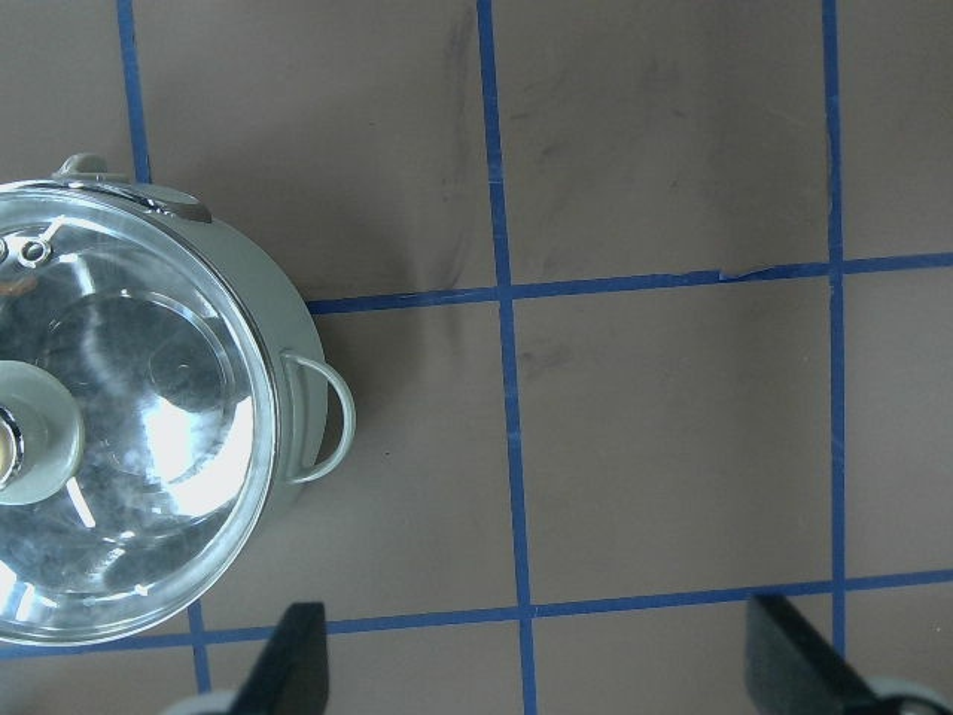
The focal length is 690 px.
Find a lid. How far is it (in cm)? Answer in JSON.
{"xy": [137, 398], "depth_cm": 42.1}
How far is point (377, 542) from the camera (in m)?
0.506
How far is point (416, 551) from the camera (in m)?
0.507
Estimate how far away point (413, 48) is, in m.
0.465
